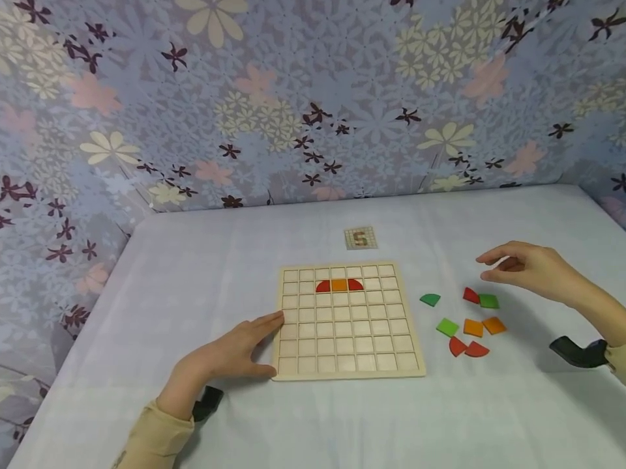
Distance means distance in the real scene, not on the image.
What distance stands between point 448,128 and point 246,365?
52.5 centimetres

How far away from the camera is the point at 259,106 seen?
0.52 meters

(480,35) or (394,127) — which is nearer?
(480,35)

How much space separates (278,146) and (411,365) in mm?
468

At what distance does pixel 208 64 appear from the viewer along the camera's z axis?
1.506ft

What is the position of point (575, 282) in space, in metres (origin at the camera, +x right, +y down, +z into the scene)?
(0.308, 0.062, 0.377)

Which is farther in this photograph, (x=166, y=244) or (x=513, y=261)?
(x=166, y=244)

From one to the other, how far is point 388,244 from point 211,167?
1.308 feet

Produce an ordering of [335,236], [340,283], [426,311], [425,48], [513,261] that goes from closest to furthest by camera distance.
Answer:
[425,48], [513,261], [426,311], [340,283], [335,236]

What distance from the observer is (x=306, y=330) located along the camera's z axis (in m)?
0.51

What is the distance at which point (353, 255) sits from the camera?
24.39 inches

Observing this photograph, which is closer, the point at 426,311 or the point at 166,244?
the point at 426,311

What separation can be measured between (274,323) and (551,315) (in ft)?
1.41

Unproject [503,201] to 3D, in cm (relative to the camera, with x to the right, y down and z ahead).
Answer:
(39.9, -7.6, 67.0)

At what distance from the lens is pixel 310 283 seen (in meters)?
0.58

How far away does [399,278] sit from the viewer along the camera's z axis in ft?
1.86

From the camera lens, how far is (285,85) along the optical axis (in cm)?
48.3

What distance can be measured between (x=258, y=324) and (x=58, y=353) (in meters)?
0.36

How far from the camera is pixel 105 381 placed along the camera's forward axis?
47.6cm

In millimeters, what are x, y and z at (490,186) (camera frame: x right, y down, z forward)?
(400, -120, 719)

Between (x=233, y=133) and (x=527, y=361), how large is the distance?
61.1cm

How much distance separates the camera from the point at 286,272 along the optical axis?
1.963 ft

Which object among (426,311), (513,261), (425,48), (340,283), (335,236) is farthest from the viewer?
(335,236)
